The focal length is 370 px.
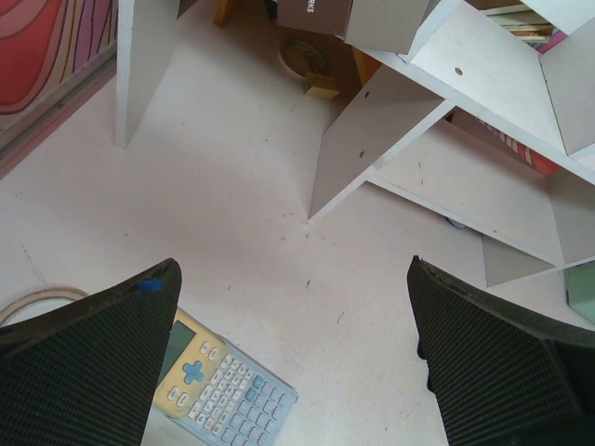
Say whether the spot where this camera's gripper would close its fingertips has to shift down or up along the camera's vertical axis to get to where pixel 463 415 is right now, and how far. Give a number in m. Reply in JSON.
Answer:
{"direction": "down", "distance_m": 0.035}

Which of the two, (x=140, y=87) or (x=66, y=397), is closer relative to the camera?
(x=66, y=397)

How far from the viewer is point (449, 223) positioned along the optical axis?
599 millimetres

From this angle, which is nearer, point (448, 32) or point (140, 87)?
point (448, 32)

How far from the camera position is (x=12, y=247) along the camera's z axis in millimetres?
325

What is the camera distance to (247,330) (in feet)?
1.27

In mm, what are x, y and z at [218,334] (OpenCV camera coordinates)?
(-81, 114, 372)

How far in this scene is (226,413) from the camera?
333mm

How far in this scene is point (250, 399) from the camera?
0.34m

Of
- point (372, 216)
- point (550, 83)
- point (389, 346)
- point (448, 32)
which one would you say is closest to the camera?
point (448, 32)

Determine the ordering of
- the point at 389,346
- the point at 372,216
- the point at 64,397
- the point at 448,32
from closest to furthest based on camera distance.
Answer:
the point at 64,397
the point at 448,32
the point at 389,346
the point at 372,216

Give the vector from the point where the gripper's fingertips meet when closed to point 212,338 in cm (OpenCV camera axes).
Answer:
(-8.1, 9.5, 20.4)

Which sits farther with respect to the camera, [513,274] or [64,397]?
[513,274]

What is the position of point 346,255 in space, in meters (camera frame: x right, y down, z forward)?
(0.064, 0.044, 0.482)

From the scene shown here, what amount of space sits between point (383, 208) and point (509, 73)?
25.2 centimetres

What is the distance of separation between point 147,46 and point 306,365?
357mm

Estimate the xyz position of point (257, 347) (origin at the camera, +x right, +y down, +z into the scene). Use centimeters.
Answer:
(-4.2, 13.1, 38.3)

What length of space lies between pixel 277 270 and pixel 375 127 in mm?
194

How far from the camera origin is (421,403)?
440mm

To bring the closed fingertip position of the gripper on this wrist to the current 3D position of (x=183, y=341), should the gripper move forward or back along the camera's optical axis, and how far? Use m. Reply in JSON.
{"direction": "forward", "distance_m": 0.192}

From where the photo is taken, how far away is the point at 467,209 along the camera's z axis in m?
0.43

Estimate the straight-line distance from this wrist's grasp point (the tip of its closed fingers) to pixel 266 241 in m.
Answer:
0.29

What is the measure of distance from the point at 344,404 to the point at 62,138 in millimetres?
416

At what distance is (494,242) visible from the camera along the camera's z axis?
59.3 centimetres

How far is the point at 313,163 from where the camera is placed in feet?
1.71

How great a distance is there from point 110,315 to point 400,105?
32.8 cm

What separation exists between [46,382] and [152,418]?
0.964 feet
